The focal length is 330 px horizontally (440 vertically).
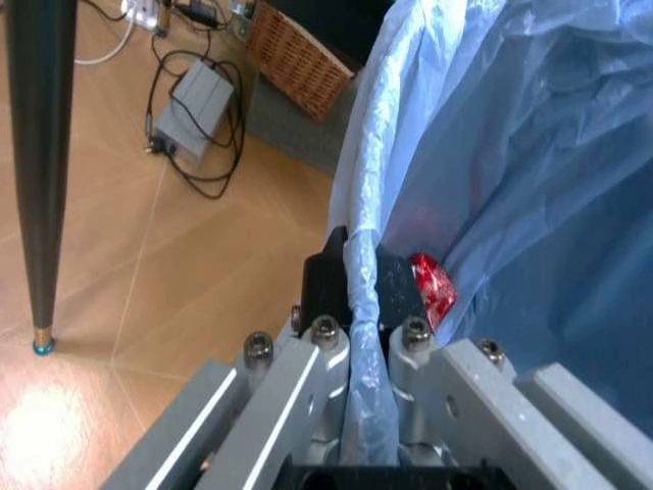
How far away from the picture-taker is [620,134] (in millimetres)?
181

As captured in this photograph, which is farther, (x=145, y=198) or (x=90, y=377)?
(x=145, y=198)

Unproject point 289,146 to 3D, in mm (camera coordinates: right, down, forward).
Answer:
(-119, -256, 1107)

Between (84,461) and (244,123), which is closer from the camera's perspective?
(84,461)

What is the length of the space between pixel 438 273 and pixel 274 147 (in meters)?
0.911

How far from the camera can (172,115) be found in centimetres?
91.7

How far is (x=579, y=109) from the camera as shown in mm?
184

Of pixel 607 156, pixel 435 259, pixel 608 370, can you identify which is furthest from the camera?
pixel 435 259

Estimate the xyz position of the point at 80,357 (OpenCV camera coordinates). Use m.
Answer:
(-0.500, 0.166, 0.672)

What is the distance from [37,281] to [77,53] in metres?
0.635

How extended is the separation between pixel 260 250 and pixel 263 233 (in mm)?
45

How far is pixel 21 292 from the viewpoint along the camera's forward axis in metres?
0.662

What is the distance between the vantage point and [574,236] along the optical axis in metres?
0.210

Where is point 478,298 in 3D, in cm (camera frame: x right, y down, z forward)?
(12.7, 3.1, 27.4)

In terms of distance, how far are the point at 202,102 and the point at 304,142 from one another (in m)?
0.327

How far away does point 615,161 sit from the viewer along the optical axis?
0.609 ft

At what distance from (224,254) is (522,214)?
788 millimetres

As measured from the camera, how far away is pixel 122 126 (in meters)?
0.881

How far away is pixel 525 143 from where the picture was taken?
202mm

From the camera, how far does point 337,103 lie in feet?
3.632

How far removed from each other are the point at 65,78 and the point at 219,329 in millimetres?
590

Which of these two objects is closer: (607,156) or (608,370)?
(607,156)

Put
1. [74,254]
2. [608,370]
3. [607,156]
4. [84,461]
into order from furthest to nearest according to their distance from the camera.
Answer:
[74,254] → [84,461] → [608,370] → [607,156]
